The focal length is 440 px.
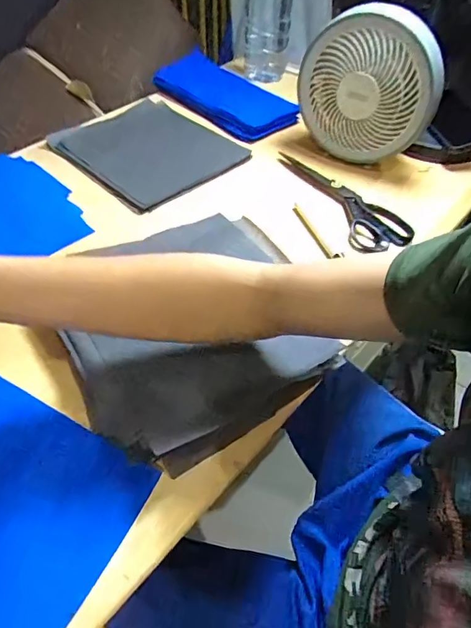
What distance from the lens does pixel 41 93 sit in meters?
0.901

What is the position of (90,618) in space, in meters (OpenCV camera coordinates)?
(-0.100, 0.210, 0.304)

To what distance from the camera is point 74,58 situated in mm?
934

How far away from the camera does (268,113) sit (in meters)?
0.863

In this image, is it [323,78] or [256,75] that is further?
[256,75]

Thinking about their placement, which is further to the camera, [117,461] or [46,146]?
[46,146]

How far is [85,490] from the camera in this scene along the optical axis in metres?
0.352

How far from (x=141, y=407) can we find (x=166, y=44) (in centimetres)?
75.1

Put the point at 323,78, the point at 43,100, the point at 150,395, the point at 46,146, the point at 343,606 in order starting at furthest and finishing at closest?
1. the point at 43,100
2. the point at 46,146
3. the point at 323,78
4. the point at 343,606
5. the point at 150,395

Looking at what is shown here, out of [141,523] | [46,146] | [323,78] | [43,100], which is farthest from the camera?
[43,100]

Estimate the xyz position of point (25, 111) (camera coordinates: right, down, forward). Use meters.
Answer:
(-0.436, -0.420, 0.913)

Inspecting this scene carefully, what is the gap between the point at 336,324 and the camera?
32.7cm

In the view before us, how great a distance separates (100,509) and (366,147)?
58.0cm

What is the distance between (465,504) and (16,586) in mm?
297

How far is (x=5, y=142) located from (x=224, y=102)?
1.570 ft

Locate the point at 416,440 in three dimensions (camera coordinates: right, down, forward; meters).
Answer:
(0.222, 0.156, 0.550)

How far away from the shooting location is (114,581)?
319 mm

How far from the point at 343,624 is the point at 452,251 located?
0.366m

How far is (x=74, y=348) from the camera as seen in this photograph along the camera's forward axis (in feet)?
1.361

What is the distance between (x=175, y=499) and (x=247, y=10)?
90.3 cm

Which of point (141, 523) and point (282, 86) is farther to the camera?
point (282, 86)

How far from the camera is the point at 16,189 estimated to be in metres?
0.569

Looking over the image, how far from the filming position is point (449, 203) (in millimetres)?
651
